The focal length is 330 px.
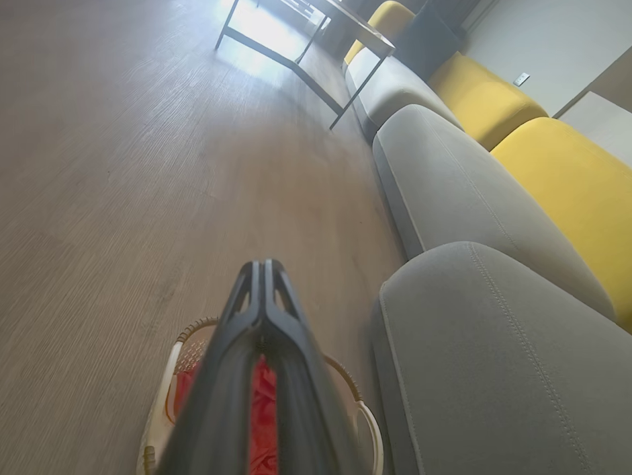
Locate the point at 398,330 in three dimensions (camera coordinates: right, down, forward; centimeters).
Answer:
(16.7, 19.0, 71.1)

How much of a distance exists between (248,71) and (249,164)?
811mm

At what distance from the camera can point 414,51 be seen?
2.594 metres

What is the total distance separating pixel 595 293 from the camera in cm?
103.7

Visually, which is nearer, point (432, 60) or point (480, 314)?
point (480, 314)

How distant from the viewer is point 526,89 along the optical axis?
2.541 metres

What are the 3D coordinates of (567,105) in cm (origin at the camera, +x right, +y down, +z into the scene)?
(160.7, -84.5, 224.5)

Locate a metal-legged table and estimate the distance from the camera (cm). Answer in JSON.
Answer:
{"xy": [365, 35], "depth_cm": 144.1}

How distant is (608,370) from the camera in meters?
0.564

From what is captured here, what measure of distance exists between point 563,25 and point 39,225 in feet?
11.189

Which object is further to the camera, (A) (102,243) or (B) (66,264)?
(A) (102,243)

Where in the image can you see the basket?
(163, 400)

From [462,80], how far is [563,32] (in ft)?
2.982

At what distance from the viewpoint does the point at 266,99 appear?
1469mm

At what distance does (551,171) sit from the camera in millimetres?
1554

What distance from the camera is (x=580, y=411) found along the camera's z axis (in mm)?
473

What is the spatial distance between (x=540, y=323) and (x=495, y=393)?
0.145 metres

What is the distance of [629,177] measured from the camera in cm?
138.5
